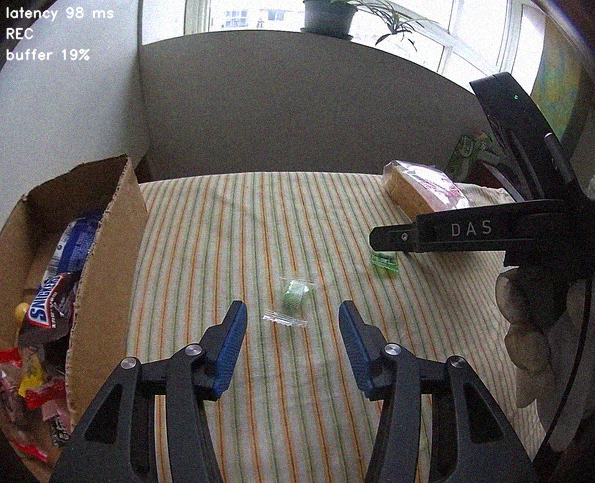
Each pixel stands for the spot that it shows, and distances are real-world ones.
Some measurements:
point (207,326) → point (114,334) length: 6.1 cm
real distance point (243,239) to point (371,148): 66.7 cm
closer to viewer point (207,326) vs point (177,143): Point (207,326)
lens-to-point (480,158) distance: 60.8 cm
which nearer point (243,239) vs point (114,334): Point (114,334)
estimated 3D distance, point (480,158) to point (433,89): 32.9 cm
